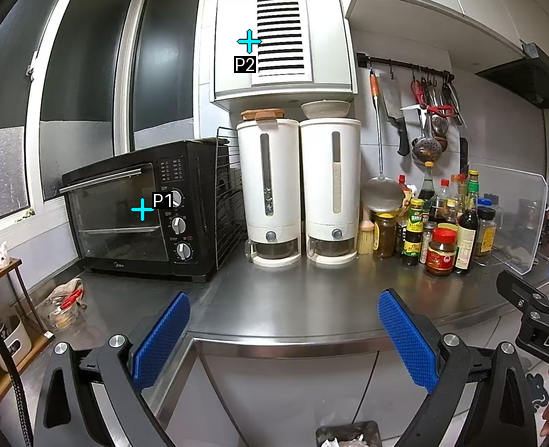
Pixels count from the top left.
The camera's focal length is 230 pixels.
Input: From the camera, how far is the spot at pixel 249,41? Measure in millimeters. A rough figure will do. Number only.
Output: 551
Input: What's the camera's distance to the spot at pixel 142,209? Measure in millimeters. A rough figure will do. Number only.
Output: 524
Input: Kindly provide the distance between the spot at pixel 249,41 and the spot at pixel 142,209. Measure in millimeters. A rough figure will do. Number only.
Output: 584
